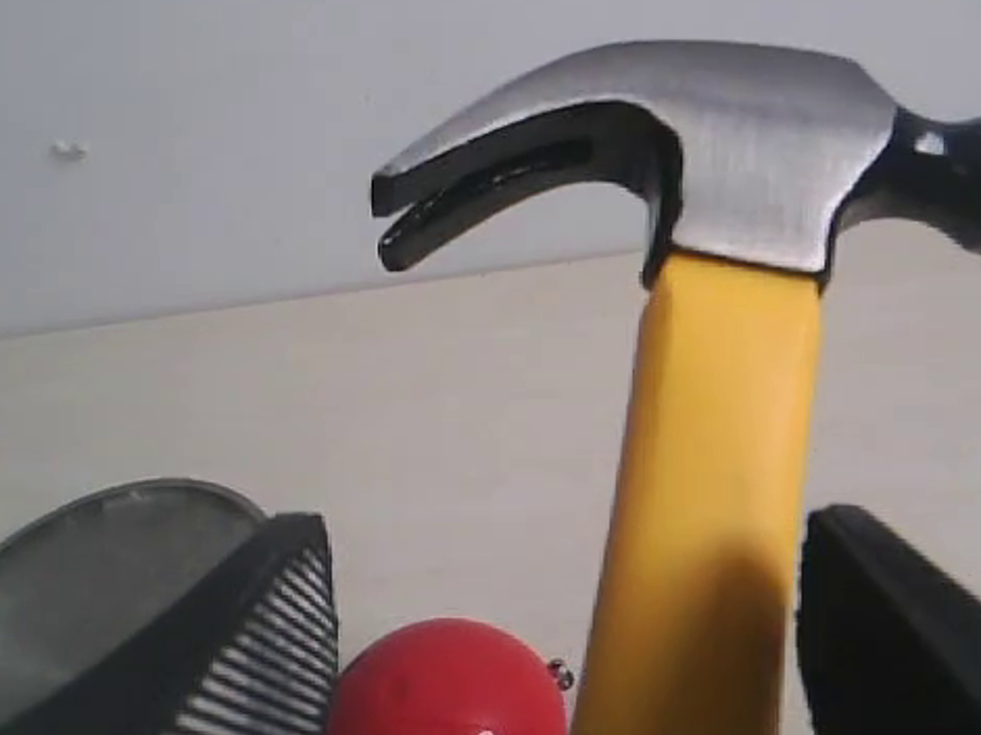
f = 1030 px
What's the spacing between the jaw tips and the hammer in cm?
5.8 cm.
